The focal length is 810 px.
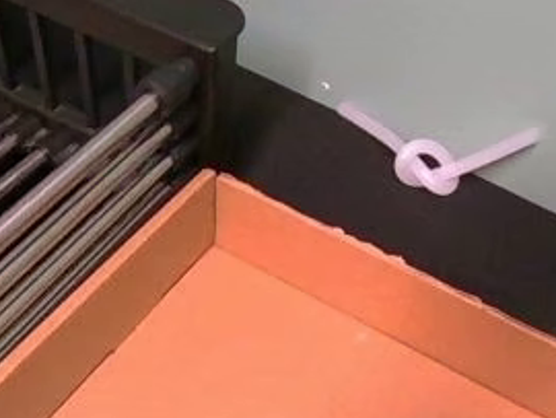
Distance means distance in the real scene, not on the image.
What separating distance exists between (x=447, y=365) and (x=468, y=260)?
0.196ft

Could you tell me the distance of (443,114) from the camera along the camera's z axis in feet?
1.24

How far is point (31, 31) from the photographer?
33.9cm

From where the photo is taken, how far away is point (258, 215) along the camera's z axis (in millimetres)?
316

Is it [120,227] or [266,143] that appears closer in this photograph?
[120,227]

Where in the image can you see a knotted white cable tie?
[427,167]

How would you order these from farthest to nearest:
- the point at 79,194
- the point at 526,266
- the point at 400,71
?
the point at 400,71 → the point at 526,266 → the point at 79,194

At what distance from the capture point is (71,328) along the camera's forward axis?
269 mm

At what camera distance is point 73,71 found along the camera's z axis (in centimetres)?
36.3

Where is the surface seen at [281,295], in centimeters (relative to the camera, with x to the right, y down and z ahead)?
(0.1, 3.5, 32.6)

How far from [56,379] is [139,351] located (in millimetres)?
36

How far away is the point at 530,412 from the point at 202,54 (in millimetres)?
177

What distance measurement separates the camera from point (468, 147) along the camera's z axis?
380 mm

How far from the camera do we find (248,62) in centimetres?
43.3

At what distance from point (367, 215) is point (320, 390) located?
97 millimetres

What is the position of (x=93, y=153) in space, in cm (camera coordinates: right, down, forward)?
(-5.7, -1.7, 26.3)

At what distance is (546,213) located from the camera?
371 mm

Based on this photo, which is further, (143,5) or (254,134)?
(254,134)
